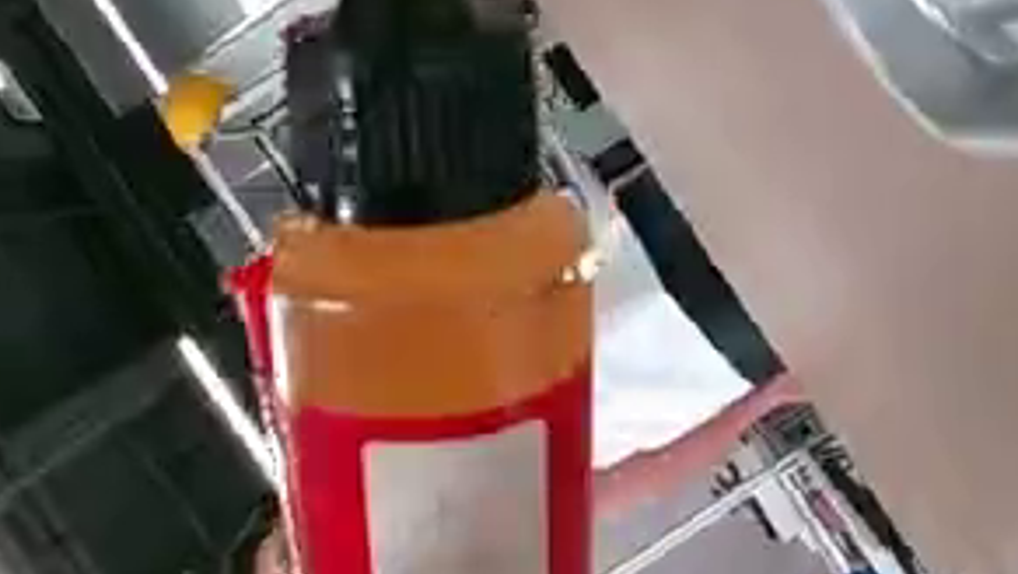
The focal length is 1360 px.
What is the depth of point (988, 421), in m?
0.459
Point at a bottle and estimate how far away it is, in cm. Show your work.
Pixel: (425, 281)
Edges: (272, 358), (590, 354)
Span in the image = sqrt((590 - 272)^2 + (358 - 354)^2) = 318 px
Real span: about 2.8 cm
Depth = focal length * real span / span in the image = 1360 * 2.8 / 318 = 12.0 cm
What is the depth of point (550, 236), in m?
0.117
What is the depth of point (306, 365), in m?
0.114
